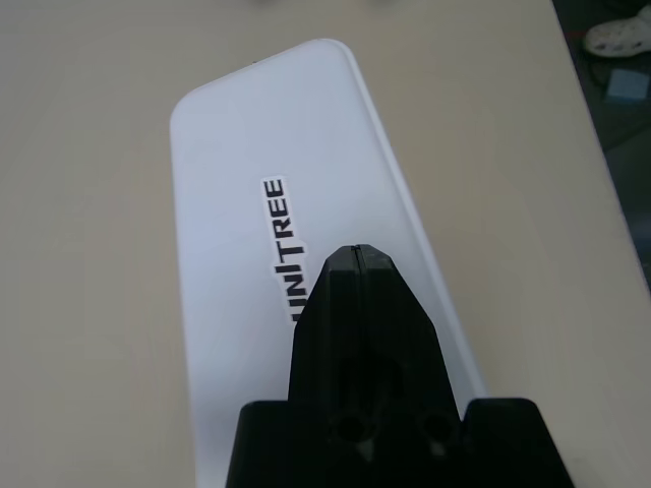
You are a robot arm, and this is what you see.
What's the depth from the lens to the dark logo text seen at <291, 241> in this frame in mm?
It's roughly 134 millimeters from the lens.

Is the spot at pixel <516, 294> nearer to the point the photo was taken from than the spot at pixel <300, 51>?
yes

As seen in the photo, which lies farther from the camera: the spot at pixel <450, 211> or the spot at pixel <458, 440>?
That would be the spot at pixel <450, 211>.

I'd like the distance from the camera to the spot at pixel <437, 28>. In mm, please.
Somewhere near 185 millimeters.

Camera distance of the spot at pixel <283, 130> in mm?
Around 151 millimeters.

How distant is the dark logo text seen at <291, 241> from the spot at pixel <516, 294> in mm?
Roughly 76 millimeters in a straight line.

